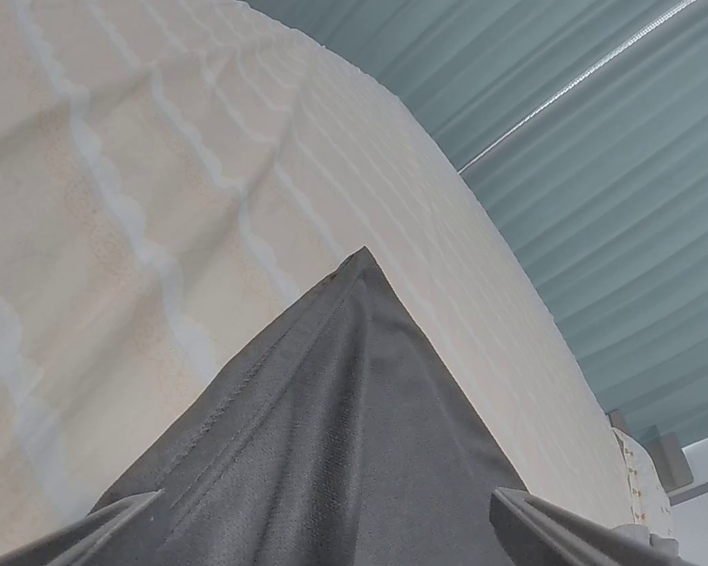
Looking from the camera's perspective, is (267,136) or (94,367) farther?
(267,136)

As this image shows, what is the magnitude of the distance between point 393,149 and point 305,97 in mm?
241

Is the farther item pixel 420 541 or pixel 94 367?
pixel 420 541

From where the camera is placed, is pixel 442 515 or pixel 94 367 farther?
pixel 442 515

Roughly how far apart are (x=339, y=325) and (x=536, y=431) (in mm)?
371

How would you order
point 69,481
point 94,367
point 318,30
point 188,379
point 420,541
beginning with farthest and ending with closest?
point 318,30 → point 420,541 → point 188,379 → point 94,367 → point 69,481

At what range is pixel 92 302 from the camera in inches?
4.71

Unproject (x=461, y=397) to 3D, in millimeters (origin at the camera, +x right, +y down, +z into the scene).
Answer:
(95, 97, 289)

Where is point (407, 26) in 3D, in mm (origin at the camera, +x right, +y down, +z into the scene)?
(253, -1159, 1410)

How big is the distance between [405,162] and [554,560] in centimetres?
66.5

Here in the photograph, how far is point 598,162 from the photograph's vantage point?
1.214 metres

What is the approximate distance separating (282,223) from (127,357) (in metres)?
0.151

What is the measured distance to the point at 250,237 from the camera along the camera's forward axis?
213 mm

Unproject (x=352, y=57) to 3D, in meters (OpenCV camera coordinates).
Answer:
(0.007, -1.082, 1.550)

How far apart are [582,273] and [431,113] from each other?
91.4 centimetres

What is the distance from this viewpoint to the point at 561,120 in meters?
1.242

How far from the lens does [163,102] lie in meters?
0.221

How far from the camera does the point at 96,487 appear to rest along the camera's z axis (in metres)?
0.085

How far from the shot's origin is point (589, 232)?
1279 millimetres

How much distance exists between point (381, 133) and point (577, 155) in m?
1.044

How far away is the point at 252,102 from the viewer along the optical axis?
1.055 feet

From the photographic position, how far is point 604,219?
1.246 meters

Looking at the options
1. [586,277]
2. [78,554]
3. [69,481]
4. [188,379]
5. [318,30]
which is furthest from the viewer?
[318,30]
